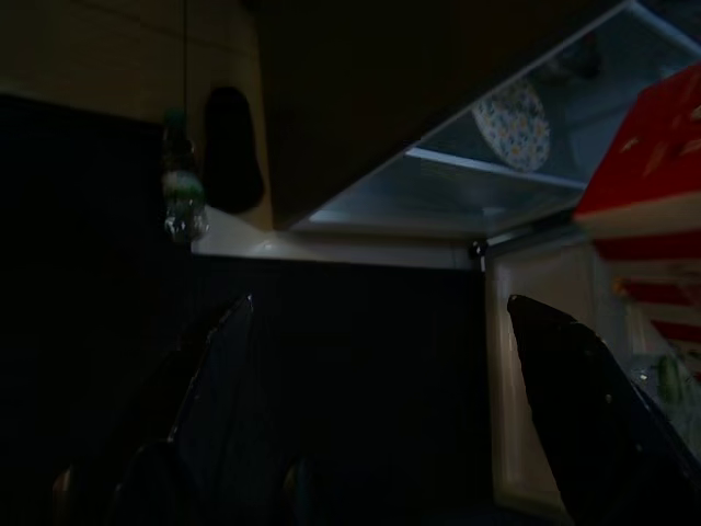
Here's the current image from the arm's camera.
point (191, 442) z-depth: 7 cm
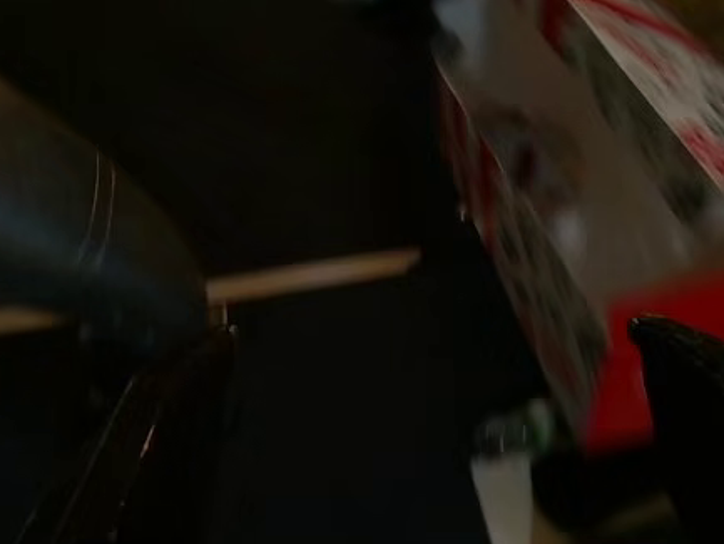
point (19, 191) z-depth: 30 cm
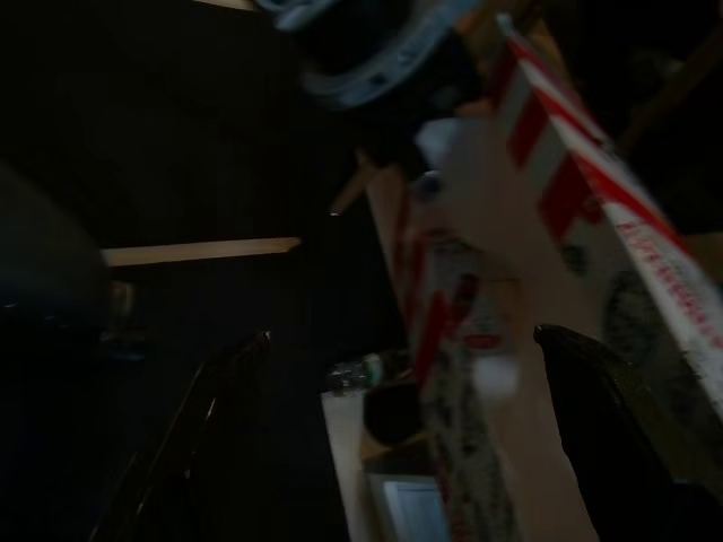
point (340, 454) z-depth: 73 cm
